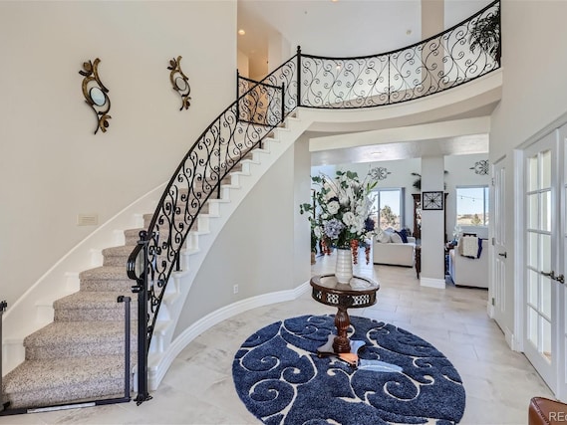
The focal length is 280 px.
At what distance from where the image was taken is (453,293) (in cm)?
502

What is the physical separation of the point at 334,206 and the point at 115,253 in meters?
2.53

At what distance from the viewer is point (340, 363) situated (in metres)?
2.66

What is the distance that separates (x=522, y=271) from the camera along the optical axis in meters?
2.78

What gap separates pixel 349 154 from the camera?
5.80 metres

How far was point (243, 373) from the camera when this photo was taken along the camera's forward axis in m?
2.53

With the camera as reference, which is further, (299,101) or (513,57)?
(299,101)

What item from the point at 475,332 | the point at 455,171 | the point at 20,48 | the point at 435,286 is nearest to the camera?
the point at 20,48

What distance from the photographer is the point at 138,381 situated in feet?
7.38

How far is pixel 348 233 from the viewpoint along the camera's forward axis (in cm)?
268

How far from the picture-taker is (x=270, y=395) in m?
2.22

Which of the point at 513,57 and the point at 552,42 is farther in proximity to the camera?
the point at 513,57

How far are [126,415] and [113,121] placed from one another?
317cm

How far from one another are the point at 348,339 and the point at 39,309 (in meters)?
3.00

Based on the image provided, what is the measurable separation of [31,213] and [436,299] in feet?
18.4

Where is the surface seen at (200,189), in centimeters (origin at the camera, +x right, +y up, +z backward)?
(-119, 33, -409)

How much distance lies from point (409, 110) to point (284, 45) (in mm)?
3940

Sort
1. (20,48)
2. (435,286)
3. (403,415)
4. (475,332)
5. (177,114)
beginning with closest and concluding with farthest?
(403,415)
(20,48)
(475,332)
(177,114)
(435,286)

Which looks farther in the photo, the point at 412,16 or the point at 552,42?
the point at 412,16

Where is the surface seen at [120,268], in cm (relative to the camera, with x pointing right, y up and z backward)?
(-180, -62, -314)

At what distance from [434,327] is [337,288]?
6.16 ft

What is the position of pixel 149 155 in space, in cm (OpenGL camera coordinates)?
(-188, 80, -399)

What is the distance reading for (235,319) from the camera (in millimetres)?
3873
